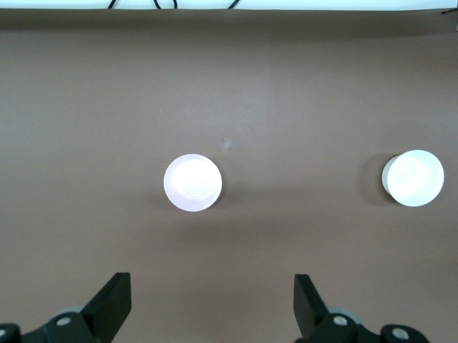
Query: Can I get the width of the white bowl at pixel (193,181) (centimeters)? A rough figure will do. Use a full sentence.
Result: For the white bowl at pixel (193,181), the width is 12 cm.
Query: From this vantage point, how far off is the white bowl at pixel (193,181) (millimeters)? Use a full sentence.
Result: The white bowl at pixel (193,181) lies at roughly 606 mm from the camera.
